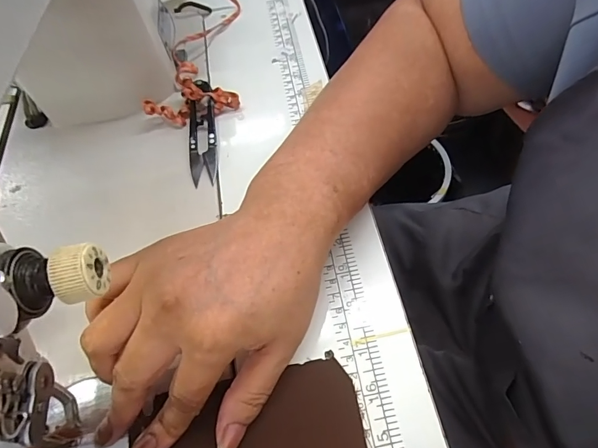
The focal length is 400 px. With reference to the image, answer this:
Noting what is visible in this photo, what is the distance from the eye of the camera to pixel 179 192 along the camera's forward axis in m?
0.310

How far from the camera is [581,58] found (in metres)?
0.210

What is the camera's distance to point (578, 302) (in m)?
0.210

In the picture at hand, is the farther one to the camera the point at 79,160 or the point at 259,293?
the point at 79,160

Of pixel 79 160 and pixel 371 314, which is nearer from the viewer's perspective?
pixel 371 314

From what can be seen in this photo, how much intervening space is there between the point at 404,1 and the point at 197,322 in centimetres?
27.4

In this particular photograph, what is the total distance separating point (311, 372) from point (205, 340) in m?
0.075

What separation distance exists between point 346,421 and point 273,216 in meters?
0.119

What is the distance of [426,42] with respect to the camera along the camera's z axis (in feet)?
0.902

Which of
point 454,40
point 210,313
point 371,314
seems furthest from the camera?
point 454,40

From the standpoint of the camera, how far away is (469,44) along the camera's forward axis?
0.884 feet

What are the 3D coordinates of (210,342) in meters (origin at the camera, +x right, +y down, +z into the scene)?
(-0.040, 0.055, 0.186)

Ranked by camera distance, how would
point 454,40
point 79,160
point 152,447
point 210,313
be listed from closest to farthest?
point 210,313, point 152,447, point 454,40, point 79,160

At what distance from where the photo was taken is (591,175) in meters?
0.199

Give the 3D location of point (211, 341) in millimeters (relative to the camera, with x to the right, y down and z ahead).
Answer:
(-40, 54, 186)

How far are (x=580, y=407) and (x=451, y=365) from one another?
0.674ft

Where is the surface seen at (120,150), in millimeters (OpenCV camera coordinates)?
(-148, -61, 343)

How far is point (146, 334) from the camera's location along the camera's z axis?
197 mm

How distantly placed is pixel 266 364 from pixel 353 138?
0.143 meters

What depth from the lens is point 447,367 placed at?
403mm

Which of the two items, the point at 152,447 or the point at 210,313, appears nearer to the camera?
the point at 210,313

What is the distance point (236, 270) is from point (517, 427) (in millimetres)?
256

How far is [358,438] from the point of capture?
0.695 ft
